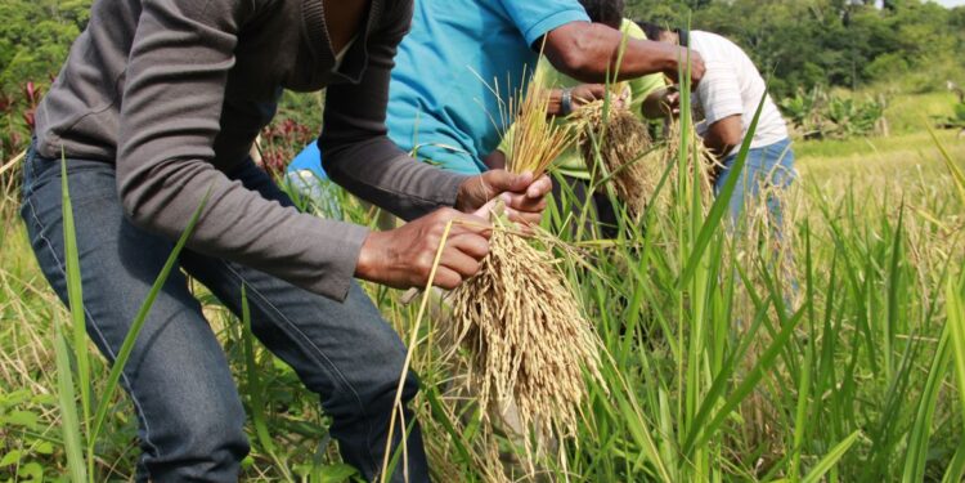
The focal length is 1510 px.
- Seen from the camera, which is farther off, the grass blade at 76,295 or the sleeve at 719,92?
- The sleeve
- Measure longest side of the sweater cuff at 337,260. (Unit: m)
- 0.10 m
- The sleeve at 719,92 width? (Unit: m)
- 0.16 m
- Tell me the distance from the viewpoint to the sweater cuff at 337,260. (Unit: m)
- 2.06 m
